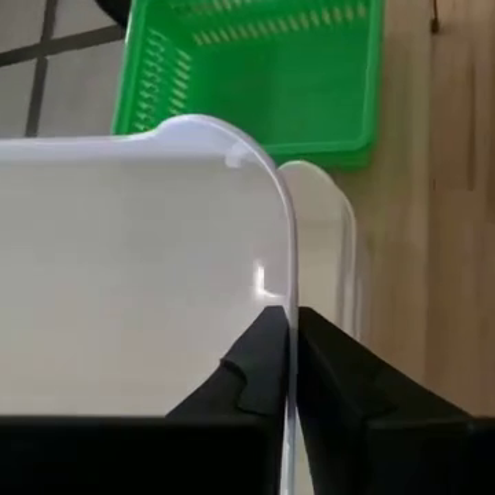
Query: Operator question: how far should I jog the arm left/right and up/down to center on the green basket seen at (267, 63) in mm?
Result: Roughly 3 mm to the left and 75 mm up.
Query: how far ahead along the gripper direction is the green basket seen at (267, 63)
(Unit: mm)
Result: Still 278 mm.
